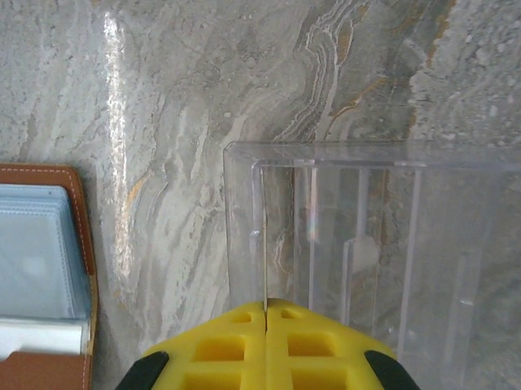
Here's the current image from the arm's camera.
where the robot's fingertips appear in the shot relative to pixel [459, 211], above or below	below
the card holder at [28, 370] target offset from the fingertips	left by 12.0 cm, then down by 7.8 cm, then forward by 3.9 cm
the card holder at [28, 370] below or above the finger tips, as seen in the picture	below
